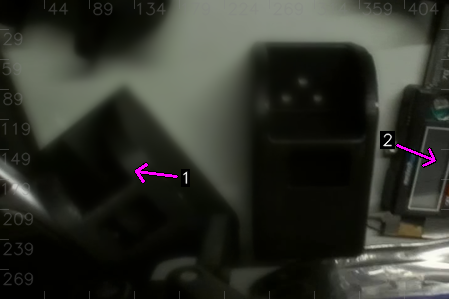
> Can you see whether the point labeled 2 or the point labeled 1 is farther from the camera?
point labeled 2
